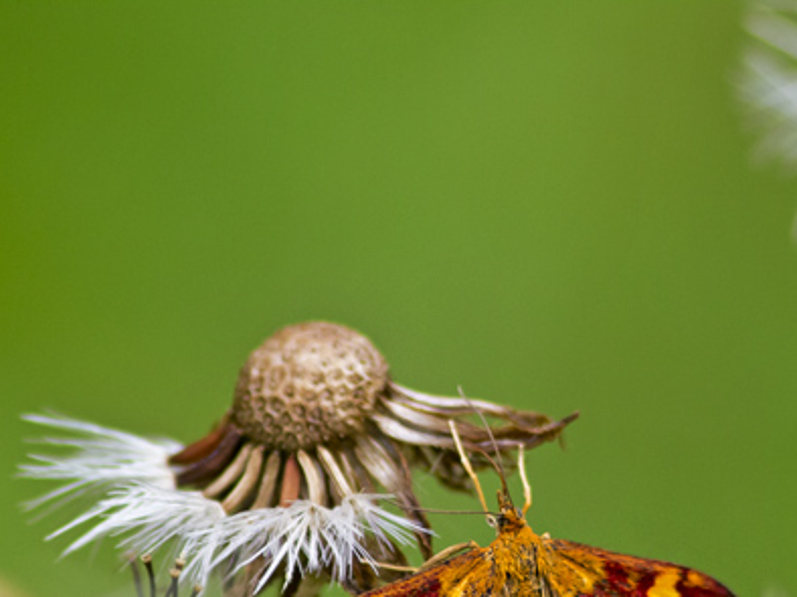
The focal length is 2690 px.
The point at (338,428) has a depth from the camera of 9 centimeters.
The vector from the point at (512,523) to the dried flower head at (286,468) has a length of 1 centimeter.
Relative to the camera, the dried flower head at (286,468) sits at a depth of 9 centimeters.
The z-distance from the camera to the point at (172,577) is 9 centimeters.
Along the camera's viewing axis, the point at (512,523) is 10 centimeters out.
